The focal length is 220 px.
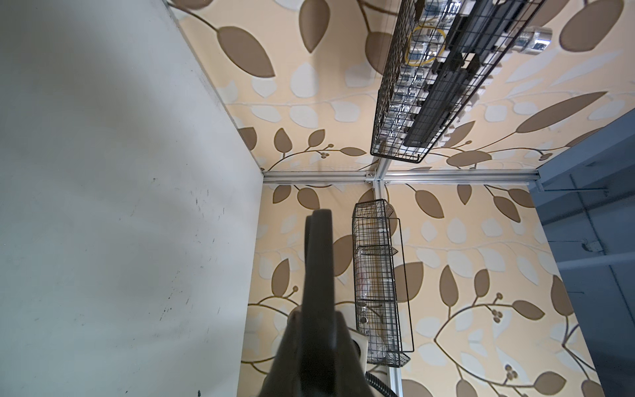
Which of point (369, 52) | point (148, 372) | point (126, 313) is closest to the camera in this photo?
point (126, 313)

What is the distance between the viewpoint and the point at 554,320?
2.047 feet

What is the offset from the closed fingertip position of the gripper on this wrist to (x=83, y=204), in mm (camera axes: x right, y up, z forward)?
(-223, 46, 118)

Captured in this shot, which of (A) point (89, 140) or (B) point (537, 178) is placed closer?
(A) point (89, 140)

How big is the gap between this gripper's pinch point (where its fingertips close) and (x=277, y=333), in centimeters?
65.5

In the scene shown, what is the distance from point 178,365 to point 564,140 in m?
1.027

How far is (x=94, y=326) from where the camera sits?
220 mm

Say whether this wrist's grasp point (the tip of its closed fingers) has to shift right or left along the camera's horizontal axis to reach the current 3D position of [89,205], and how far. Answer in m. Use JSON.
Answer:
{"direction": "left", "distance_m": 0.223}

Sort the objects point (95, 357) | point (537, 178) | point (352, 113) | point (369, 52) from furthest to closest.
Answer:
1. point (537, 178)
2. point (352, 113)
3. point (369, 52)
4. point (95, 357)

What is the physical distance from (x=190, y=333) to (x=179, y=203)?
0.676 ft

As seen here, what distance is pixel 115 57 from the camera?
24.4 centimetres

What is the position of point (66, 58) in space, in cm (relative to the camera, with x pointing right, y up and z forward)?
(-22.6, 11.9, 20.0)

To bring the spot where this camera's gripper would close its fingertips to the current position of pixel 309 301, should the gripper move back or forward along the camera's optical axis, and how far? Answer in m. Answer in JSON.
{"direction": "back", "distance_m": 0.026}

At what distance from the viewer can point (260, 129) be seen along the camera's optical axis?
1.994 feet

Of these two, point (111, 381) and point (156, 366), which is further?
point (156, 366)

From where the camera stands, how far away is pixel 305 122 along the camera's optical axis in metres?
0.581

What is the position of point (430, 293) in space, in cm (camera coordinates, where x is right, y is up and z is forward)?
(34.1, -26.7, 66.4)

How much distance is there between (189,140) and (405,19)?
351 mm

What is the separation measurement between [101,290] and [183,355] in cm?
19.0

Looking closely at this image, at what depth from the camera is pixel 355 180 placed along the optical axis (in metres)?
0.801

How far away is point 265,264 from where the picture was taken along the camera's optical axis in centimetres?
72.8

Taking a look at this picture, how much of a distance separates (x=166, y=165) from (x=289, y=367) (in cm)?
34.2

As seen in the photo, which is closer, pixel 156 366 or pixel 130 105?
pixel 130 105

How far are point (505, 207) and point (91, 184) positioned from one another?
1.019 metres

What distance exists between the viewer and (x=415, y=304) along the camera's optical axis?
2.149 ft

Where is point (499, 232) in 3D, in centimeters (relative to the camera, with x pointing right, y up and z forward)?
(59.9, -10.1, 72.4)

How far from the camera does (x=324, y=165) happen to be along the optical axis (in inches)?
30.09
